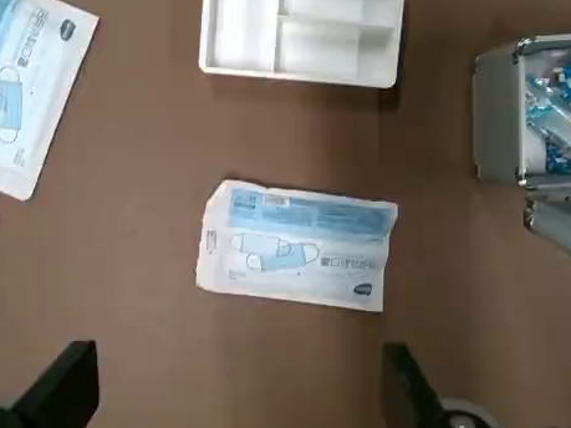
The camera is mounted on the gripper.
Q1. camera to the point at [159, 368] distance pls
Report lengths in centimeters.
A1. 64.1 cm.

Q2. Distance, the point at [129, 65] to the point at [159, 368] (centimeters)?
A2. 39.4 cm.

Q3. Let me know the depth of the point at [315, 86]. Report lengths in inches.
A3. 23.7 in.

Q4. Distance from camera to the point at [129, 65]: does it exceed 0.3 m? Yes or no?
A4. Yes.

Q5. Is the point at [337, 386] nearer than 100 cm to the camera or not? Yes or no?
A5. Yes.

